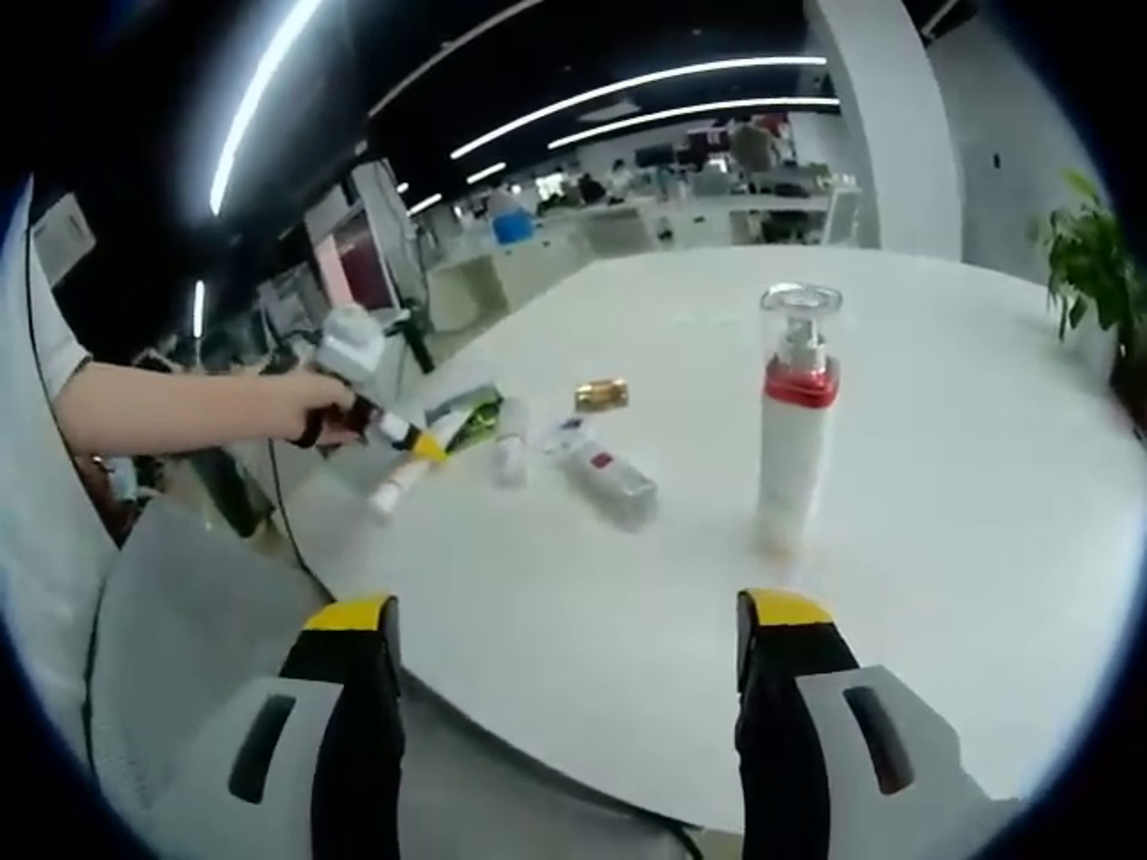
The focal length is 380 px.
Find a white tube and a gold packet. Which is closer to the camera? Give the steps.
White tube: at (398, 488), depth ≈ 38.6 cm
Gold packet: at (601, 393), depth ≈ 45.7 cm
Comparison: 38.6 < 45.7
Closer: white tube
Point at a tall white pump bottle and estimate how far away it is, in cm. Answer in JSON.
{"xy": [794, 423], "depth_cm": 16.1}
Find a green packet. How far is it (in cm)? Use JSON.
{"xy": [475, 421], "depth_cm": 48.6}
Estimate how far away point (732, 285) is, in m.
0.67
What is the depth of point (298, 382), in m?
0.29
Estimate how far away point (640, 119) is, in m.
4.03
